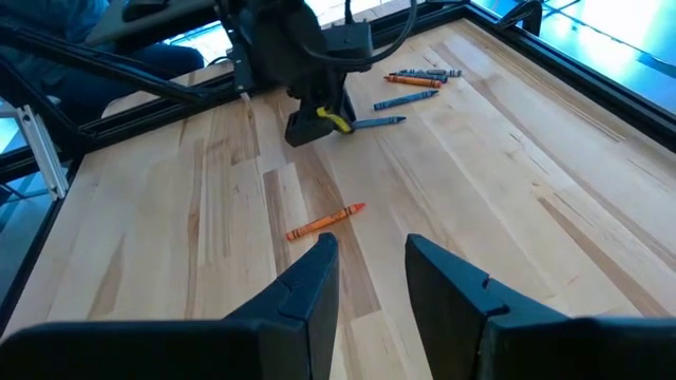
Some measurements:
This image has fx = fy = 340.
Operator: which way from the gripper is the grey crayon near (416, 96) in the image, left or right?
Robot: right
Operator: In the image, does the grey crayon near (416, 96) appear up or down from the orange-red crayon near (320, 223)?
Robot: up
Operator: In which horizontal direction in the image should the gripper be moved to increase its clearance from the orange-red crayon near (320, 223)?
Robot: right
